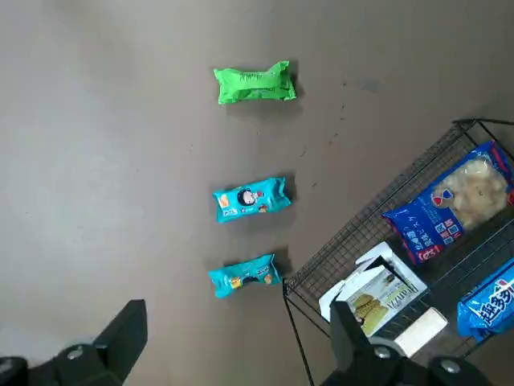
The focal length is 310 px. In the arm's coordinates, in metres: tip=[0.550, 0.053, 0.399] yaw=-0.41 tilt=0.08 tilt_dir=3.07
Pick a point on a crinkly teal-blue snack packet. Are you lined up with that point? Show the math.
Crinkly teal-blue snack packet: at (265, 196)
Spot straight below the gripper: (269, 197)
Gap right in the picture ≈ -0.006 m
Gap up in the picture ≈ 0.001 m
Picture right, in the arm's axes = (cos(yaw), sin(yaw)) = (cos(-0.41), sin(-0.41)) = (0.917, -0.399)
Picture up, in the arm's axes = (-sin(yaw), cos(yaw)) = (0.399, 0.917)
Move = gap right × picture right + gap up × picture up = -0.006 × (0.917, -0.399) + 0.001 × (0.399, 0.917) = (-0.005, 0.003) m
Target = tip + move = (0.550, 0.053) + (-0.005, 0.003) = (0.545, 0.056) m
Distance to move = √((-0.005)² + 0.003²) = 0.006 m
Lined up (within 0.02 m)? 0.006 < 0.02, so yes
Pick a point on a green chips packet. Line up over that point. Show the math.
Green chips packet: at (271, 84)
Spot straight below the gripper: (269, 197)
Gap right in the picture ≈ 0.005 m
Gap up in the picture ≈ 0.174 m
Picture right, in the arm's axes = (cos(yaw), sin(yaw)) = (cos(-0.41), sin(-0.41)) = (0.917, -0.399)
Picture up, in the arm's axes = (-sin(yaw), cos(yaw)) = (0.399, 0.917)
Move = gap right × picture right + gap up × picture up = 0.005 × (0.917, -0.399) + 0.174 × (0.399, 0.917) = (0.074, 0.158) m
Target = tip + move = (0.550, 0.053) + (0.074, 0.158) = (0.624, 0.211) m
Distance to move = √(0.074² + 0.158²) = 0.174 m
Lined up to begin with (within 0.02 m)? 0.174 ≥ 0.02, so no
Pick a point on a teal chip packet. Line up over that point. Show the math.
Teal chip packet: at (230, 277)
Spot straight below the gripper: (269, 197)
Gap right in the picture ≈ -0.065 m
Gap up in the picture ≈ -0.138 m
Picture right, in the arm's axes = (cos(yaw), sin(yaw)) = (cos(-0.41), sin(-0.41)) = (0.917, -0.399)
Picture up, in the arm's axes = (-sin(yaw), cos(yaw)) = (0.399, 0.917)
Move = gap right × picture right + gap up × picture up = -0.065 × (0.917, -0.399) + (-0.138) × (0.399, 0.917) = (-0.115, -0.101) m
Target = tip + move = (0.550, 0.053) + (-0.115, -0.101) = (0.435, -0.048) m
Distance to move = √((-0.115)² + (-0.101)²) = 0.153 m
Lined up to begin with (within 0.02 m)? 0.153 ≥ 0.02, so no
